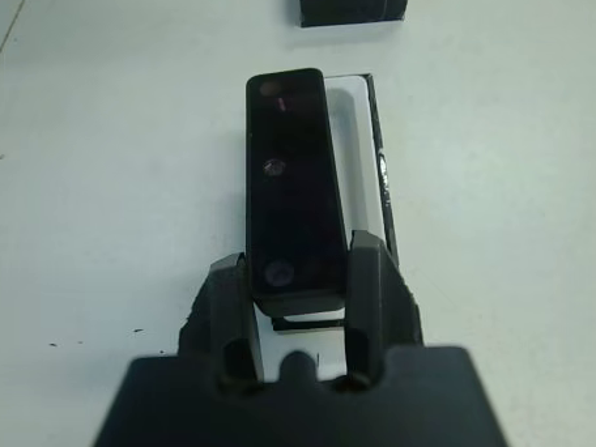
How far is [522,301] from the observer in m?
0.152

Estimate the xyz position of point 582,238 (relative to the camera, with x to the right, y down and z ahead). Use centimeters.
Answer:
(11.9, 0.6, 16.0)

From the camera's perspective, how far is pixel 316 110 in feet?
0.466

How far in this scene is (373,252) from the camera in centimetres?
10.2

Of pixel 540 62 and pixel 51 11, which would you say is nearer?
pixel 540 62

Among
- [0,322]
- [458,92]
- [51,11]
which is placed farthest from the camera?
[51,11]

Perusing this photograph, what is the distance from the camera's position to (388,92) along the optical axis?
0.627 ft

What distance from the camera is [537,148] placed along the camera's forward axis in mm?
176

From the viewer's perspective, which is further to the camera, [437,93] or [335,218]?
[437,93]

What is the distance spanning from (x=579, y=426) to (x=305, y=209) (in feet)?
0.428

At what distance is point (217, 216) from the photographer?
0.175 meters

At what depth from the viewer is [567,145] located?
0.175 m

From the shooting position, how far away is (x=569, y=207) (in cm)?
16.5

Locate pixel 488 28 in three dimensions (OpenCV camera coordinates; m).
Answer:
(0.095, -0.097, 0.201)

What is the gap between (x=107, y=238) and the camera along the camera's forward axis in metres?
0.175

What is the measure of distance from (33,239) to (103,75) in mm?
89

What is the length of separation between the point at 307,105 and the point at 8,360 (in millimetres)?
159

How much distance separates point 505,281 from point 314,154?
95 millimetres

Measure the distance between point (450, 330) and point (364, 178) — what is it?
2.73 inches

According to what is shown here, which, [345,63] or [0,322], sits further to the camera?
[345,63]

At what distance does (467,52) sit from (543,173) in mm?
70

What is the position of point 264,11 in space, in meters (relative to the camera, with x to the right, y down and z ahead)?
(-0.017, -0.109, 0.214)

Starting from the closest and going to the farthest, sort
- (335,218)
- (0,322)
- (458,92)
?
1. (335,218)
2. (0,322)
3. (458,92)
